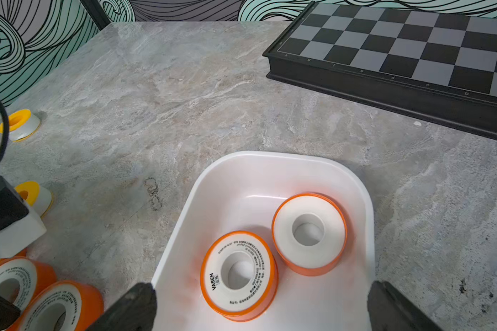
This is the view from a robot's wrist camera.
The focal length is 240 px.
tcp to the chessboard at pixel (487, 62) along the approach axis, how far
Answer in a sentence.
I'd say 10.0 in.
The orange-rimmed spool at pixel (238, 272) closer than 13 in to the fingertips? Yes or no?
Yes.
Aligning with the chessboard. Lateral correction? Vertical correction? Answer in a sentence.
Slide 11.1 in right and 2.2 in up.
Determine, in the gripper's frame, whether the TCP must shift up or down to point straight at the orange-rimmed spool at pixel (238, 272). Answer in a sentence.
It's down in the gripper's frame.
